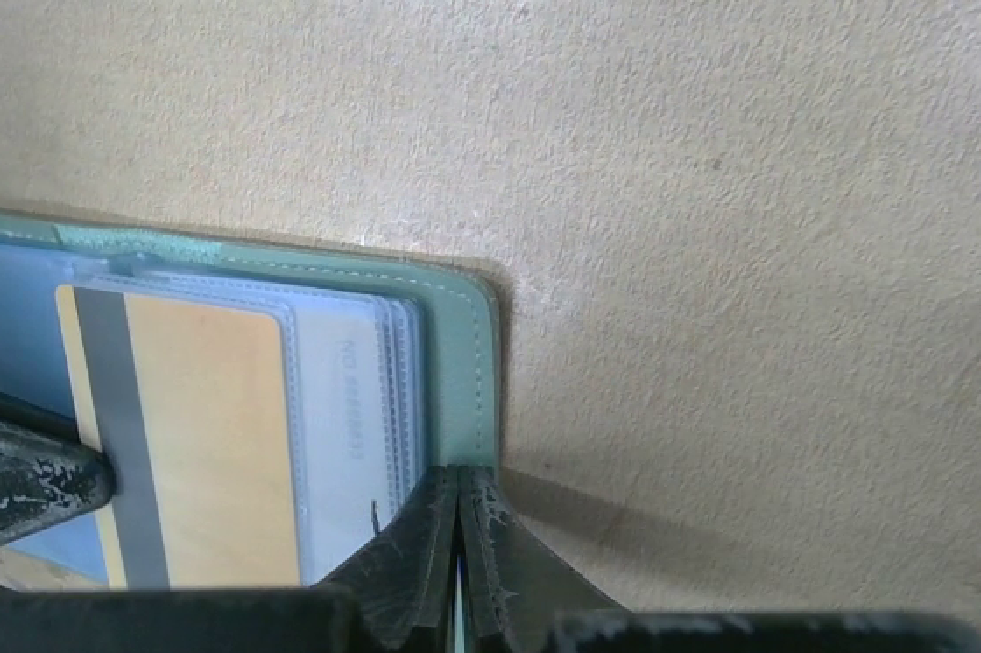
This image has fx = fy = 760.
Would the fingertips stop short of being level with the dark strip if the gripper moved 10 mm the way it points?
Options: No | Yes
Yes
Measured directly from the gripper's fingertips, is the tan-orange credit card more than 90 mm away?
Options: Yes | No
No
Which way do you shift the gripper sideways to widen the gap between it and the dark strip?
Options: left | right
right
